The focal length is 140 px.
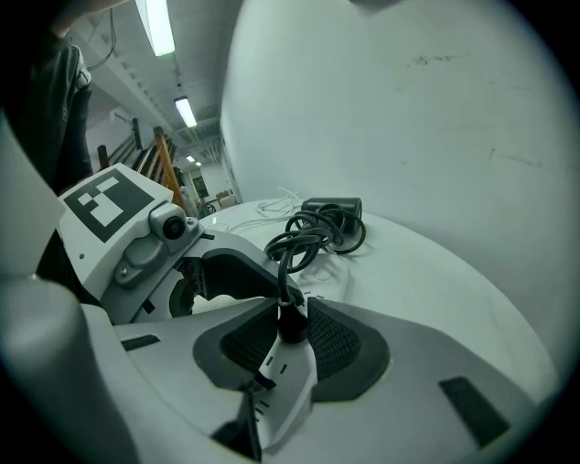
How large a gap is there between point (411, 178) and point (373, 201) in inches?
4.22

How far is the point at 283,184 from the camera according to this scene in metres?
0.732

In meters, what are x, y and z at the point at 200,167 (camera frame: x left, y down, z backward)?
(2.562, -1.863, -3.345)

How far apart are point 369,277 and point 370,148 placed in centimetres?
27.2

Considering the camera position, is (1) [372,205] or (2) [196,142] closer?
(1) [372,205]

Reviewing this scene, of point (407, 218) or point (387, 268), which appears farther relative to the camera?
point (407, 218)

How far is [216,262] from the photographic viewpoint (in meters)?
0.111

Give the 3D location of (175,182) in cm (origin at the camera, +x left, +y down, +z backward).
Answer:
(196.0, -84.1, -188.1)

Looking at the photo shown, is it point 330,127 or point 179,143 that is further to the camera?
point 179,143

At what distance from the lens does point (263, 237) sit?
0.330m

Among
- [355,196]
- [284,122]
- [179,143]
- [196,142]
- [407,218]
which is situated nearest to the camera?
[407,218]

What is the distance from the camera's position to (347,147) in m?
0.307

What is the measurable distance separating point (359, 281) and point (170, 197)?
0.229 meters

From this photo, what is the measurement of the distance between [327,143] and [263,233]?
320 millimetres

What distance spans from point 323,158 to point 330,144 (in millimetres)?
57

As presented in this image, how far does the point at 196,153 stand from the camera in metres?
3.181

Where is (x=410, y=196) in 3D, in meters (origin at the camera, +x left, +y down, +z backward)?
(-0.239, -0.071, -0.218)

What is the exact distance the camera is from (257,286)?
12.3cm

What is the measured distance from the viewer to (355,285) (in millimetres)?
165

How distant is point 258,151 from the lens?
35.06 inches

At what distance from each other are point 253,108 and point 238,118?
20.67 inches

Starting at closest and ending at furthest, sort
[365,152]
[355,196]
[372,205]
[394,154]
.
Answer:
[394,154], [365,152], [372,205], [355,196]

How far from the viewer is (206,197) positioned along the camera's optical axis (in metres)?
3.642
